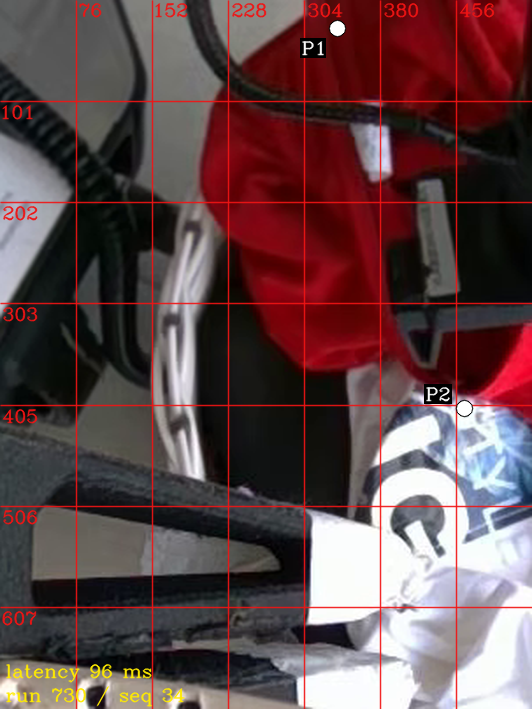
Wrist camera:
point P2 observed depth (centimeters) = 46.4
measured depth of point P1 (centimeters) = 47.6
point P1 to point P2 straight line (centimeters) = 15.7
